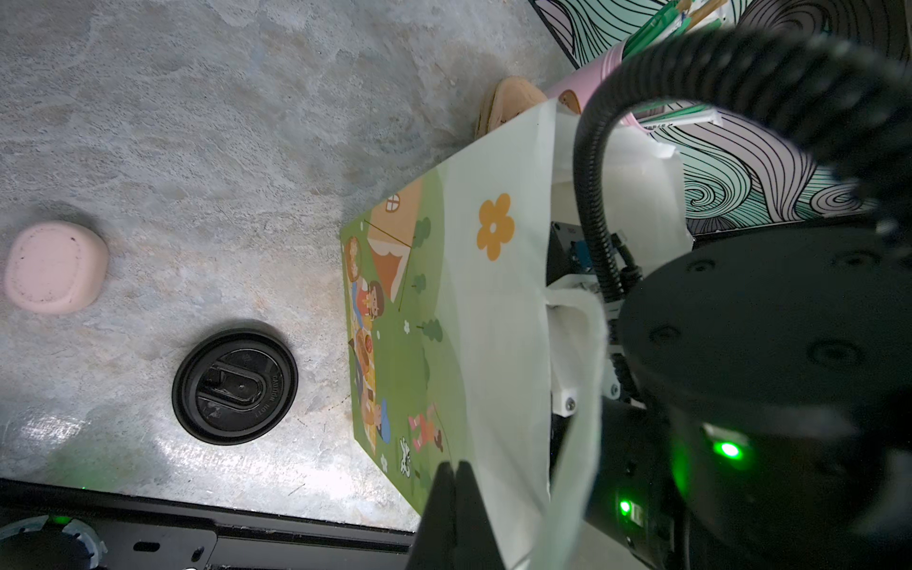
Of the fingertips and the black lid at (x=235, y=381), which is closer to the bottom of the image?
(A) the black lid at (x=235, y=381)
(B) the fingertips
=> B
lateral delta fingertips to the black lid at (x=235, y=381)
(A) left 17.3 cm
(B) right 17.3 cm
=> A
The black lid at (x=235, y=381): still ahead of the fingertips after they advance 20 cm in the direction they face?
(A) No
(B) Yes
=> A
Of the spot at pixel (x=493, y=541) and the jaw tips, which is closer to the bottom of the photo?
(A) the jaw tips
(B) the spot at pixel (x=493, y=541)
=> B
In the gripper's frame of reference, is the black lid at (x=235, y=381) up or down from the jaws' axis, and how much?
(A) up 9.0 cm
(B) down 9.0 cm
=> B
